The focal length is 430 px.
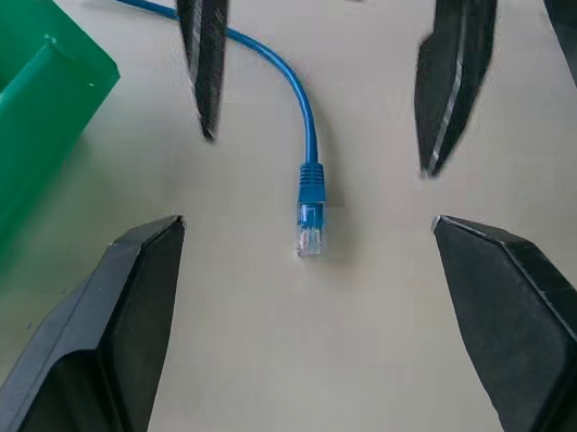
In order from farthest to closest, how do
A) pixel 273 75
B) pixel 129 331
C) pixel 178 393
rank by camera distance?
pixel 273 75 > pixel 178 393 > pixel 129 331

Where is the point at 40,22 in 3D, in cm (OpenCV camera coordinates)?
(-9.2, -7.3, 15.4)

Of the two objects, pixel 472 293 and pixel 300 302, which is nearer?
pixel 472 293

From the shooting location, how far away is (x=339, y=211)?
0.169 metres

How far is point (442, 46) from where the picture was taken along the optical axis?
123 mm

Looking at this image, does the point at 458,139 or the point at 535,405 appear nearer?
the point at 535,405

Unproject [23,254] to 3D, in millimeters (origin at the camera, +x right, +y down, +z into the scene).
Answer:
(-96, 14, 152)

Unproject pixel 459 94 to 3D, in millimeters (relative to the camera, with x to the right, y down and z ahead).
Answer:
(47, -33, 118)

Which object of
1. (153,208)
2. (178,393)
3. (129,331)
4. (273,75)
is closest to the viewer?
(129,331)

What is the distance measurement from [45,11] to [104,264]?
0.127 metres

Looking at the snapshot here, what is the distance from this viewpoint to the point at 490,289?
8.0 cm

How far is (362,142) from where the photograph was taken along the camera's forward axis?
0.620 feet

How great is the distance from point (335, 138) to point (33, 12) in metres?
0.127

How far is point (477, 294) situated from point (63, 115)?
0.143 meters

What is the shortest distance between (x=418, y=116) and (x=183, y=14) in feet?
0.266

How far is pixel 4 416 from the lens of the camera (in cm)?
5.3

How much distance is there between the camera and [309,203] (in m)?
0.167

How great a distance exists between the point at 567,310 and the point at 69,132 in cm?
15.5

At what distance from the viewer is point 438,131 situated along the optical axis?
12.5 cm

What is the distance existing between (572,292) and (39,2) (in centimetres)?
17.9

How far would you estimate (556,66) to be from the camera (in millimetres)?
224

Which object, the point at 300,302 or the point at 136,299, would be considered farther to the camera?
the point at 300,302

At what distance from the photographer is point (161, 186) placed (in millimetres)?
171
